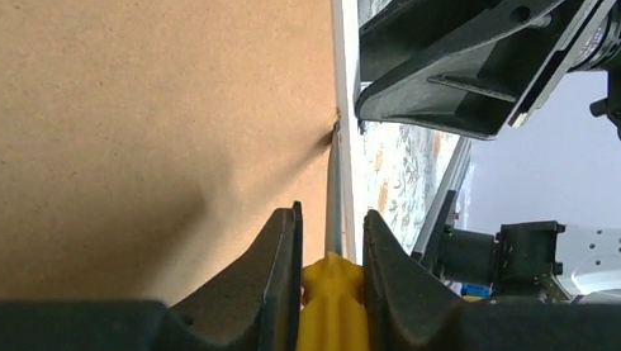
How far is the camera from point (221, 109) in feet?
0.46

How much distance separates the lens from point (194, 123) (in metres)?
0.13

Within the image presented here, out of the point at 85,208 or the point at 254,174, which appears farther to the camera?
the point at 254,174

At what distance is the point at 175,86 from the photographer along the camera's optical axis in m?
0.12

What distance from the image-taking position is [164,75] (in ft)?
0.39

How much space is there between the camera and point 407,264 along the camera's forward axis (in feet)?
0.33

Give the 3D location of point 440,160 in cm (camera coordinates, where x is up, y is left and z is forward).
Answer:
(1.8, -15.2, 63.1)

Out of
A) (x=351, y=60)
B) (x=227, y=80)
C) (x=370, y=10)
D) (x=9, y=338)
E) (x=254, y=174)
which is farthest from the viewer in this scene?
(x=370, y=10)

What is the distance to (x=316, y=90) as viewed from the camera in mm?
199

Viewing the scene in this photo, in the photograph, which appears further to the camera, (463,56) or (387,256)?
(463,56)

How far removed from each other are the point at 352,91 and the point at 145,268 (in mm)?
129

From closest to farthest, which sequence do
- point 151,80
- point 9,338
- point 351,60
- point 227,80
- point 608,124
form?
1. point 9,338
2. point 151,80
3. point 227,80
4. point 351,60
5. point 608,124

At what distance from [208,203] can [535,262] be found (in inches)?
20.23

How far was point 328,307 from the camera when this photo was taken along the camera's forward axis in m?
0.10

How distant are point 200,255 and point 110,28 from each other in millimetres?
63

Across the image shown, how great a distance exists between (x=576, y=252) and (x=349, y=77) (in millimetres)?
438

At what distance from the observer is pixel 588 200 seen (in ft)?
2.88

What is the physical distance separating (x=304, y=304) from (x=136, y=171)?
44 millimetres

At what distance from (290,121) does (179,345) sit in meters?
0.14

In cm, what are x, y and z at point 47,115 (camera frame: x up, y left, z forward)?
(1.0, 4.3, 9.2)

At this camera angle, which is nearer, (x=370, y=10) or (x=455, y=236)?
(x=370, y=10)

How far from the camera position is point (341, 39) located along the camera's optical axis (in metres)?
0.21

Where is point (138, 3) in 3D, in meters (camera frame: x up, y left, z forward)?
(0.034, 0.034, 0.107)
